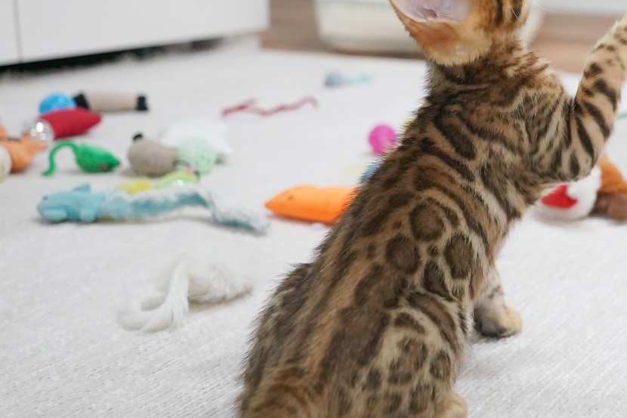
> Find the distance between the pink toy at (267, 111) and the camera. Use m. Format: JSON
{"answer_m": 1.874}
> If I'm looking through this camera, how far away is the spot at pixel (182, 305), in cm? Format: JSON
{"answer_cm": 117.7}
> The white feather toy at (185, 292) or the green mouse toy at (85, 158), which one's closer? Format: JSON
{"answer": "white feather toy"}
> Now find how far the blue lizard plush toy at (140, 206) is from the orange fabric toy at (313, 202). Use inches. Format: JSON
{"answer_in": 6.8}
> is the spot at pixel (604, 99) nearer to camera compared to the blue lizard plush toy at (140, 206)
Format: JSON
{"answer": true}
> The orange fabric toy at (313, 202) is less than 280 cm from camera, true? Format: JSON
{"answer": true}
